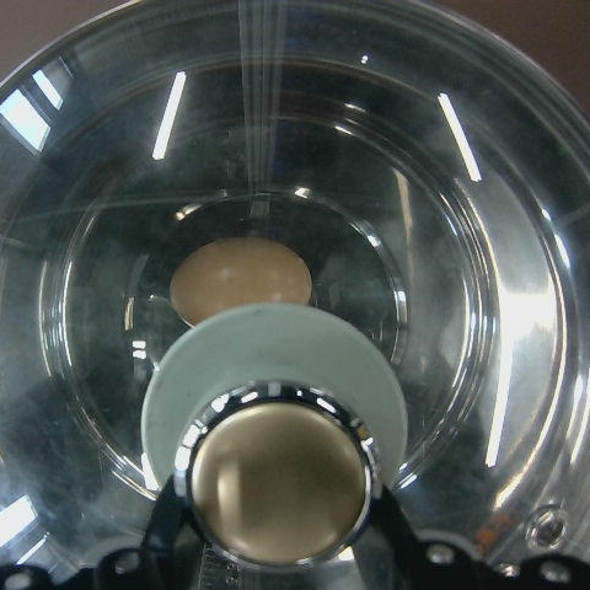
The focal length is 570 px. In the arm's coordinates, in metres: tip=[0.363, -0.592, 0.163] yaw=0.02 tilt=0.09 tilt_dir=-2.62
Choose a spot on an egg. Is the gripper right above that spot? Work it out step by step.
Egg: pixel (229, 273)
Going straight down, the gripper lands at: (270, 504)
Error right in the picture ≈ -0.019 m
Error up in the picture ≈ 0.055 m
Picture right, in the arm's axes = (cos(yaw), sin(yaw)) = (cos(0.02), sin(0.02)) = (1.000, 0.020)
Picture up, in the arm's axes = (-sin(yaw), cos(yaw)) = (-0.020, 1.000)
Move = error right × picture right + error up × picture up = -0.019 × (1.000, 0.020) + 0.055 × (-0.020, 1.000) = (-0.020, 0.055) m
Target = tip + move = (0.363, -0.592) + (-0.020, 0.055) = (0.343, -0.537) m
Distance to move = √((-0.020)² + 0.055²) = 0.059 m
Lined up (within 0.02 m)? 0.059 ≥ 0.02, so no
